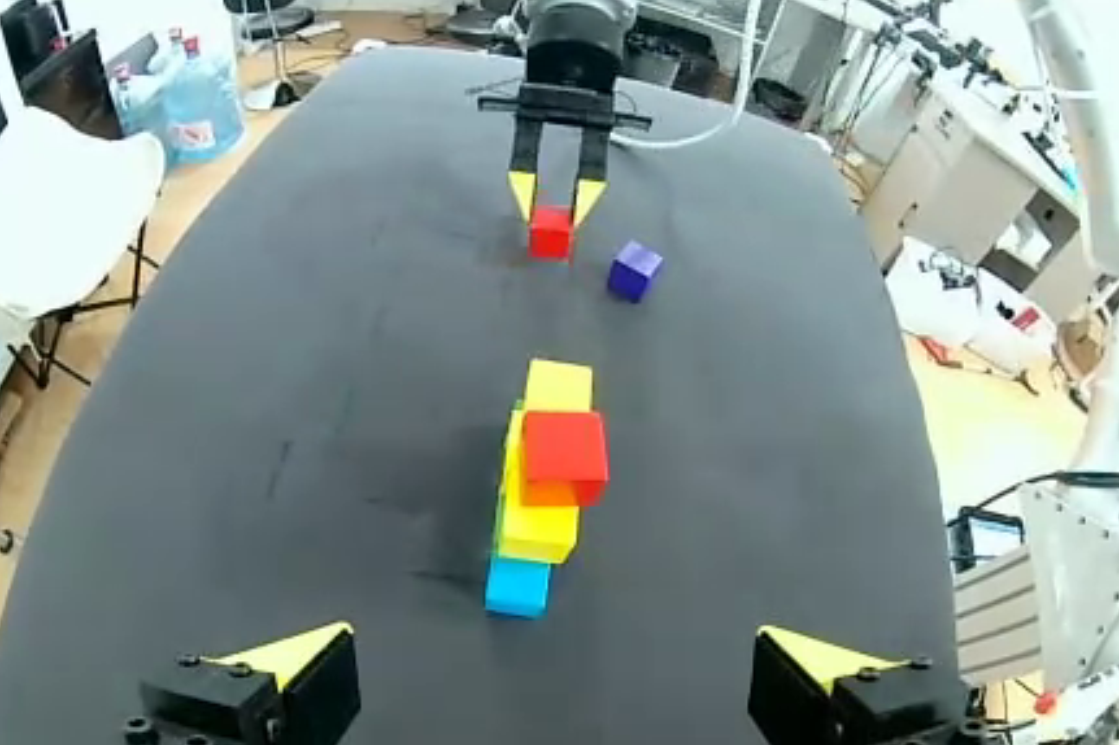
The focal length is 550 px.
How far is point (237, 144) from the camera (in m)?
1.61
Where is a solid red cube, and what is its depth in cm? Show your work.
Location: (564, 442)
Endpoints: (565, 414), (565, 502)
Apparent span = 502 − 414 = 88 px
Real span ≈ 3.5 cm
Distance = focal length × real span / apparent span = 550 × 3.5 / 88 = 21.9 cm
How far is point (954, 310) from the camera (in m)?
1.57
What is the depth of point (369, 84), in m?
0.54
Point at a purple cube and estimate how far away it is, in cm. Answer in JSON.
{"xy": [634, 268], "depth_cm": 39.3}
